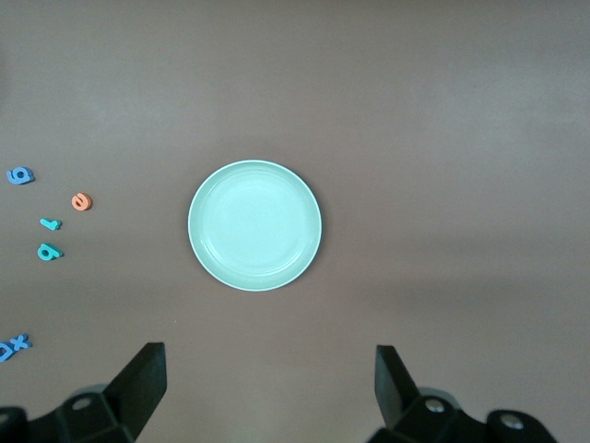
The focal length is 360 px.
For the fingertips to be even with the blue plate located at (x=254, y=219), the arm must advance 39.1 cm.
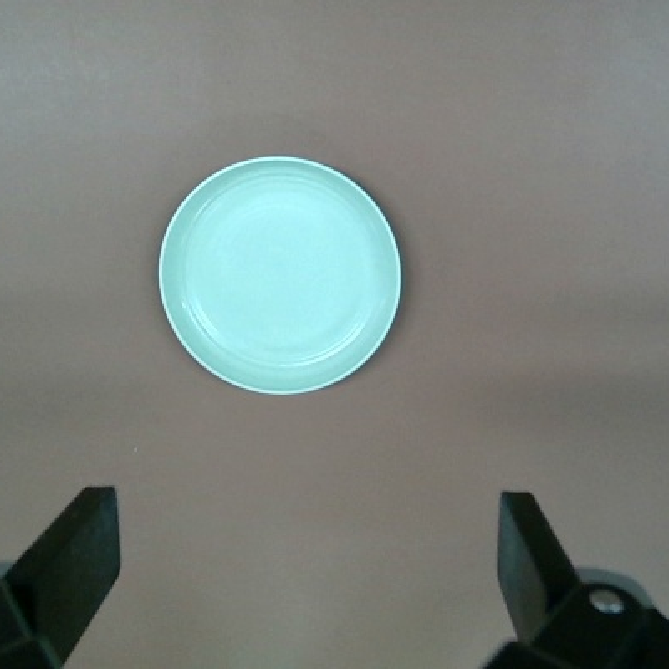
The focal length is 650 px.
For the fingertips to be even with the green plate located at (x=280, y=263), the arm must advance 39.1 cm.
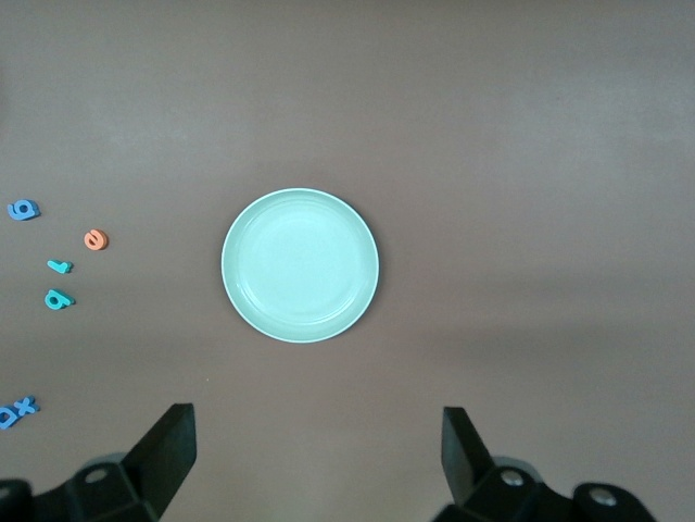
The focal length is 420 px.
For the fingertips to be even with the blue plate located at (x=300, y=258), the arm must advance 39.0 cm.
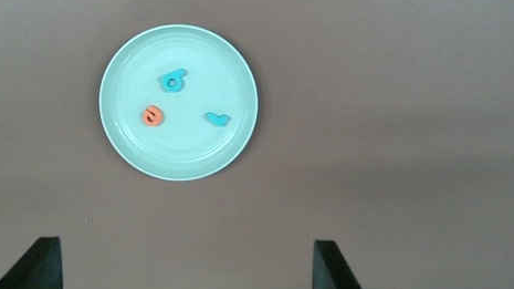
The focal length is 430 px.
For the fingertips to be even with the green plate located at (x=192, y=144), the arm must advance 39.7 cm.
